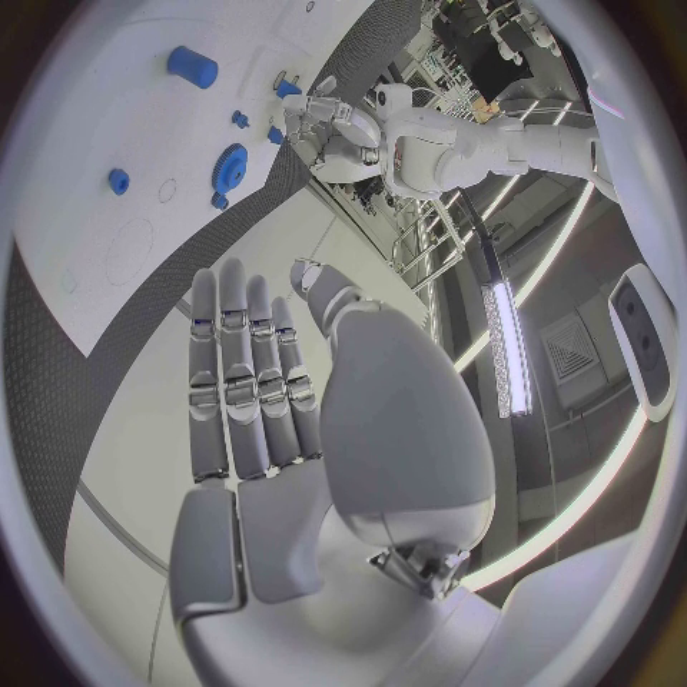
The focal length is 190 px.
Estimate depth: point <341, 259>.
[A] 1881 mm [B] 1320 mm [C] 927 mm
=> [B] 1320 mm
Quick check: how far is point <172, 279> from point <438, 285>?
[A] 6232 mm [B] 3308 mm [C] 11741 mm
=> [B] 3308 mm
Tell me the distance from the viewpoint to point <510, 305>.
[A] 507 mm [B] 315 mm
=> [A] 507 mm
Is point <172, 279> farther from the camera than point <438, 285>, or is it the other way around?
[A] point <172, 279> [B] point <438, 285>
=> [B] point <438, 285>
Point <505, 391> and point <445, 251>: which is further from the camera?
[A] point <505, 391> [B] point <445, 251>
=> [B] point <445, 251>
what is distance of point <284, 148> to the camera
[A] 641 mm [B] 2446 mm [C] 328 mm [D] 1252 mm
=> [C] 328 mm
